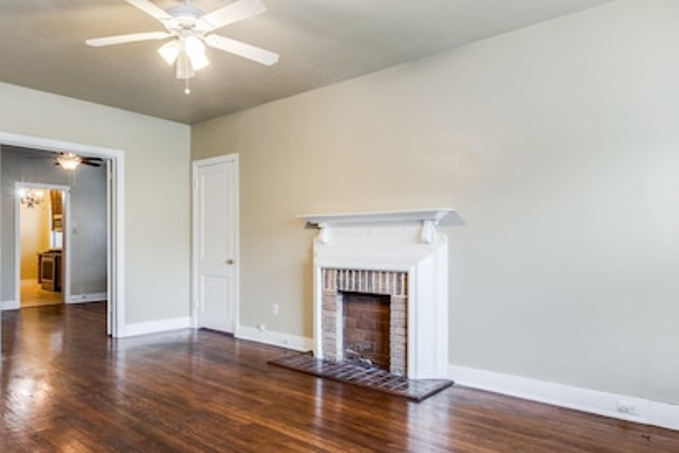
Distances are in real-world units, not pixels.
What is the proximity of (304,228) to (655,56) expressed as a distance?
3.24m

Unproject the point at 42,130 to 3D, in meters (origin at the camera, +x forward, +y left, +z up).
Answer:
(4.78, 3.27, 1.05)

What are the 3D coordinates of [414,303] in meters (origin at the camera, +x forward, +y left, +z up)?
(4.10, -0.62, -0.67)

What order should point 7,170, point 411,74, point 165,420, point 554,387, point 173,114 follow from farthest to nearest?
point 7,170 → point 173,114 → point 411,74 → point 554,387 → point 165,420

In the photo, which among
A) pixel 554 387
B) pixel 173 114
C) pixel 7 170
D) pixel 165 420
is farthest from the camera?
pixel 7 170

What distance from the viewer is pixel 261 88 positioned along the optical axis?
193 inches

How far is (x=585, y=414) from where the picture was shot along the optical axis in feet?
11.3

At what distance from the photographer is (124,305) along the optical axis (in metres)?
5.52

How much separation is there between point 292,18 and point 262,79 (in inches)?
51.6

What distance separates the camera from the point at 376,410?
11.0ft

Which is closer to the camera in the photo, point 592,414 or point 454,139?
point 592,414

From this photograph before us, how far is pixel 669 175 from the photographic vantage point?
131 inches

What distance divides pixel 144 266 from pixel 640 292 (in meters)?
5.14

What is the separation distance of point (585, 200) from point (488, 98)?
3.60ft

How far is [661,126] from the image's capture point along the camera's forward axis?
3.36m

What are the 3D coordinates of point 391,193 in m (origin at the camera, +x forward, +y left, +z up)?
(4.52, -0.46, 0.30)

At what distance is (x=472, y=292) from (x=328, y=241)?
4.83ft

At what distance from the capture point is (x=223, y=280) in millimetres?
5940

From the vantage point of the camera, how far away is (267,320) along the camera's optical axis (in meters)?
5.42

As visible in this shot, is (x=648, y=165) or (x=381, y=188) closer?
(x=648, y=165)

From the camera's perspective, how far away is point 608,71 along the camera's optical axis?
3.53 m

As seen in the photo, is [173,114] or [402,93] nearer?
[402,93]

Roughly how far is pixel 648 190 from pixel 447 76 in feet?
5.72
